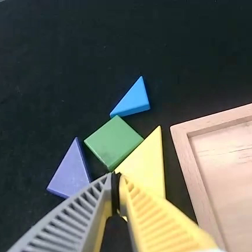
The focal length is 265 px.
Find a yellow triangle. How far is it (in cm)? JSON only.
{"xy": [145, 164], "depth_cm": 18.7}
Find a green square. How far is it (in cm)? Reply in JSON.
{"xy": [113, 142], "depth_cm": 20.0}
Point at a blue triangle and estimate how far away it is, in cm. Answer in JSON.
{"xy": [132, 100], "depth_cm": 22.0}
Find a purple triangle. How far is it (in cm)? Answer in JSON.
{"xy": [71, 172], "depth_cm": 19.7}
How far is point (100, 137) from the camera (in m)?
0.205
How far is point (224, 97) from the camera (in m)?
0.208
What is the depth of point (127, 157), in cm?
19.2
